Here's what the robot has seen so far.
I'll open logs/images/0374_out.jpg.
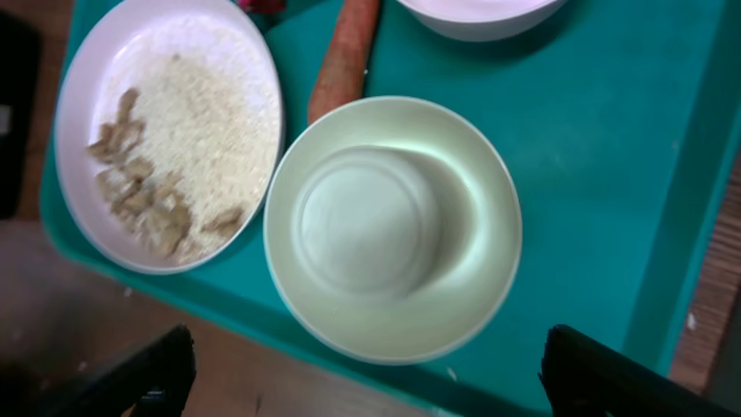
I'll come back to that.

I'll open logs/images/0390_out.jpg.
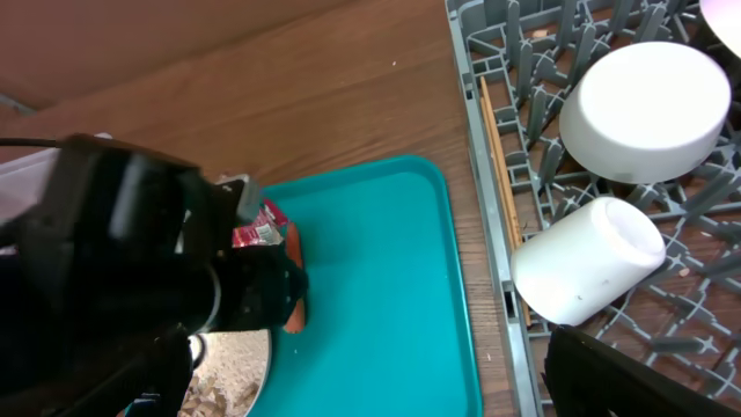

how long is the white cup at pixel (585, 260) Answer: approximately 101 mm
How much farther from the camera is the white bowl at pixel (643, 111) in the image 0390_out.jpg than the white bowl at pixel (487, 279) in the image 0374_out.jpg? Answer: 124 mm
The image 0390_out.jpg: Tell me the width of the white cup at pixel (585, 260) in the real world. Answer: approximately 66 mm
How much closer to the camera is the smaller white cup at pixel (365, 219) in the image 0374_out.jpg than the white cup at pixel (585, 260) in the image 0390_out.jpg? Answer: 123 mm
